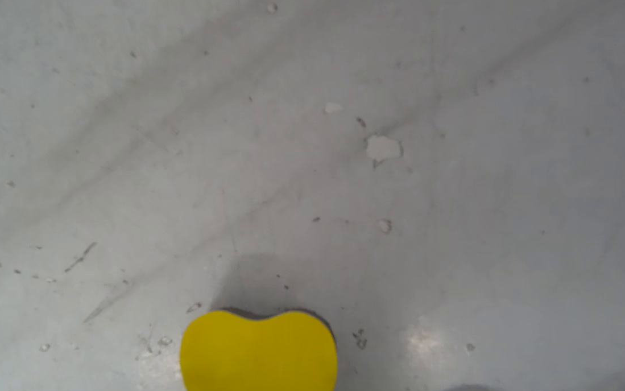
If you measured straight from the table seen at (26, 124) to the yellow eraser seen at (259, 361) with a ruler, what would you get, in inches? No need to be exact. 4 inches
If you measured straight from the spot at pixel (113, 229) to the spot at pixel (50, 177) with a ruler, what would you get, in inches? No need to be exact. 1 inch
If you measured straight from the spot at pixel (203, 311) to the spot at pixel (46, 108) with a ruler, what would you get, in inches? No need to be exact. 3 inches
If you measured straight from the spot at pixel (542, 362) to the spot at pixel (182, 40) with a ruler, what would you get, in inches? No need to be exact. 5 inches
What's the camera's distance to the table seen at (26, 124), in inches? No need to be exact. 4 inches
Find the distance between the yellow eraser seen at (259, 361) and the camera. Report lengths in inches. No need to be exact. 3 inches
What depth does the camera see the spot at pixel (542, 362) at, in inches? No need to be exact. 4 inches
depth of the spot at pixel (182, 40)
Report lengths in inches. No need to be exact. 4 inches
